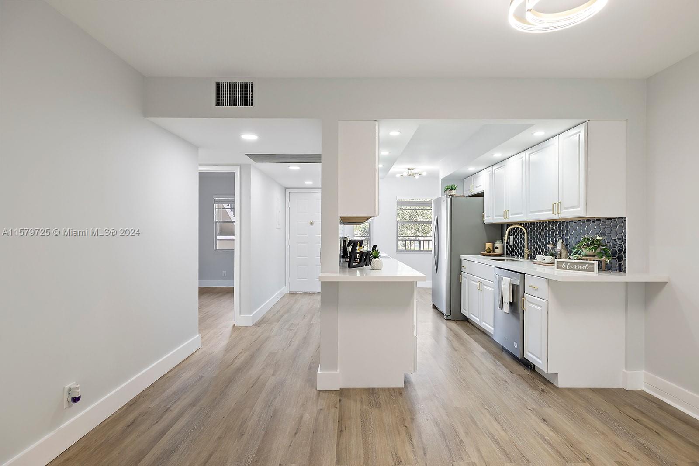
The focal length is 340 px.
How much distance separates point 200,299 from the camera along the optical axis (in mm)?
6562

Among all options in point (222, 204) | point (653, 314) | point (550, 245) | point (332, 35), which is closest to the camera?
point (332, 35)

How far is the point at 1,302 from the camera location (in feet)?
5.37

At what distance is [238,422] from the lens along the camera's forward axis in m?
2.25

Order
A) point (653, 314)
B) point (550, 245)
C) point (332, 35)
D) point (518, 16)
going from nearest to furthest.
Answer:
point (518, 16) < point (332, 35) < point (653, 314) < point (550, 245)

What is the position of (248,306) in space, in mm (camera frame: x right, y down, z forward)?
(-1359, 992, 4625)

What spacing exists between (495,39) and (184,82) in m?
2.32

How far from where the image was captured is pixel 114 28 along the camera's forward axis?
2.10 metres

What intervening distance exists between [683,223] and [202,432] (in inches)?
141

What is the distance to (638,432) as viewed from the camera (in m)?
2.14

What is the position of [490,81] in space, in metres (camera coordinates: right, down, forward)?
(1.13, -1.22, 2.77)

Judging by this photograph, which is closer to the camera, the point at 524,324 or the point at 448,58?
the point at 448,58

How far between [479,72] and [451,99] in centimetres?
28

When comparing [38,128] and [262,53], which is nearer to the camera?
[38,128]

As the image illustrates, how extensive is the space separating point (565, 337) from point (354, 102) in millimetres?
2538

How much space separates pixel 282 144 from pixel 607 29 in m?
2.69

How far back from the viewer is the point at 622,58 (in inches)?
96.2

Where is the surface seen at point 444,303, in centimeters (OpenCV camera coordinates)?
(137, 102, 498)

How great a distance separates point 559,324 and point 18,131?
3710 millimetres

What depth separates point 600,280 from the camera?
2.57m

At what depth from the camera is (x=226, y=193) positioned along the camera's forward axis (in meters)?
7.93

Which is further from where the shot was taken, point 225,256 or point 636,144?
point 225,256

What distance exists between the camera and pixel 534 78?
277 centimetres
